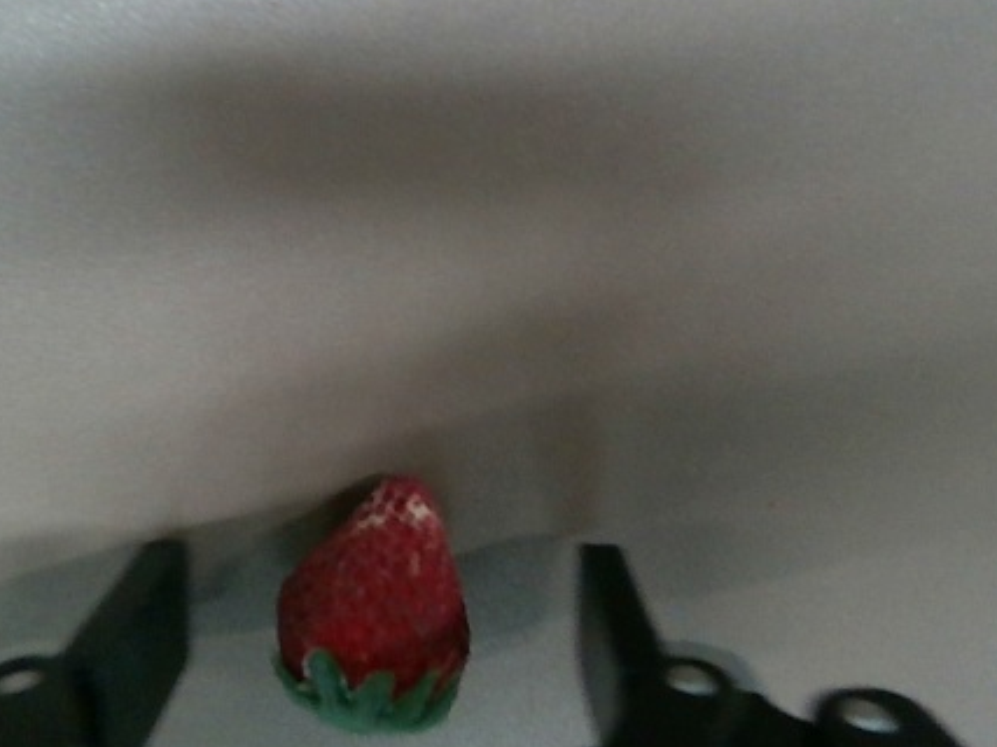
[request] Is the gap between the fingertips and the strawberry smaller than 17 millimetres?
[reply] no
